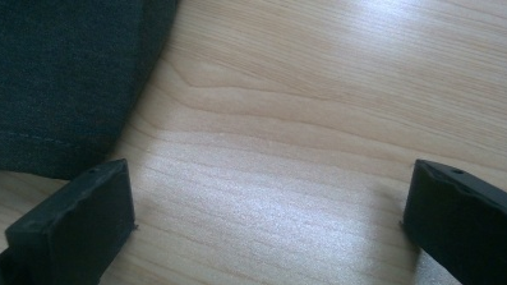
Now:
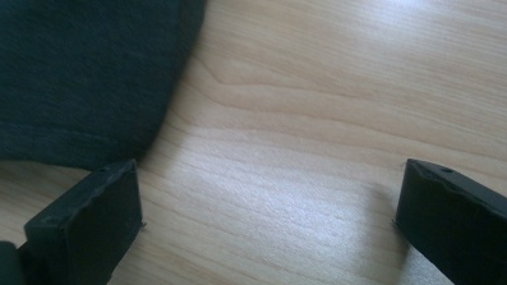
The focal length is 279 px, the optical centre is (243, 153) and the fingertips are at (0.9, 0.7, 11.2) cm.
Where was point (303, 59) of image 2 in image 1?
[275, 62]
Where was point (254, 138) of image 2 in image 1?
[222, 142]
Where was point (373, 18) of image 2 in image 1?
[346, 22]
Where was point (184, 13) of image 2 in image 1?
[149, 14]
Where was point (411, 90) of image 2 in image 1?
[384, 93]
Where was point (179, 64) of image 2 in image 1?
[143, 65]
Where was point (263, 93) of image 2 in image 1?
[233, 96]
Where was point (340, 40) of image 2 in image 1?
[313, 43]
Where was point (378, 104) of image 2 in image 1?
[350, 106]
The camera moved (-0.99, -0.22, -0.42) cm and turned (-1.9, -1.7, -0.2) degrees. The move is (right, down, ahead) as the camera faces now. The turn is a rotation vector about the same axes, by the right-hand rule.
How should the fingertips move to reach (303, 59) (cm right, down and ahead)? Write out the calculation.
Same point in image 1: (275, 62)
Lens distortion: small
With the camera's turn undone = (275, 62) rotated by (1.9, 1.7, 0.2) degrees = (284, 51)
Shift in x = 284 - 303 = -19 px
Pixels from centre = 284 - 243 = 41 px
Depth = (focal length * move right - pixels from centre * move ahead) / shift = (279 * (-0.99) - 41 * (-0.42)) / (-19) = (-276.21 - (-17.22)) / (-19) = -258.99 / (-19) = 13.6 cm
Right of the camera = (x - centre x) * depth / focal length = (303 - 243) * 13.6 / 279 = 2.9 cm
Down from the camera = (y - centre y) * depth / focal length = (59 - 153) * 13.6 / 279 = -4.6 cm
Offset = (right, down, depth) - fingertips = (2.9, -4.6, 13.6) - (0.9, 0.7, 11.2) = (2.0, -5.3, 2.4) cm
Between the fingers? no
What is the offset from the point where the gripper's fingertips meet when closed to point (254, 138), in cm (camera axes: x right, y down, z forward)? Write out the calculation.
Same point in image 1: (222, 142)
Lens distortion: small
With the camera's turn undone = (222, 142) rotated by (1.9, 1.7, 0.2) degrees = (230, 133)
Shift in x = 230 - 254 = -24 px
Pixels from centre = 230 - 243 = -13 px
Depth = (focal length * move right - pixels from centre * move ahead) / shift = (279 * (-0.99) - (-13) * (-0.42)) / (-24) = (-276.21 - 5.46) / (-24) = -281.67 / (-24) = 11.7 cm
Right of the camera = (x - centre x) * depth / focal length = (254 - 243) * 11.7 / 279 = 0.5 cm
Down from the camera = (y - centre y) * depth / focal length = (138 - 153) * 11.7 / 279 = -0.6 cm
Offset = (right, down, depth) - fingertips = (0.5, -0.6, 11.7) - (0.9, 0.7, 11.2) = (-0.4, -1.3, 0.5) cm
Between the fingers? maybe
